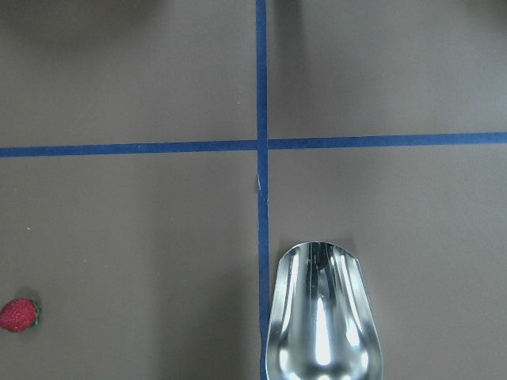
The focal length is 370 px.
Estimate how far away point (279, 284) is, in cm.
33.2
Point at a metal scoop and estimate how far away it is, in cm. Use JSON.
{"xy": [321, 316], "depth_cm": 32.1}
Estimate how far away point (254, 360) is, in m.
0.348
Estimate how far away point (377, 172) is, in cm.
34.0
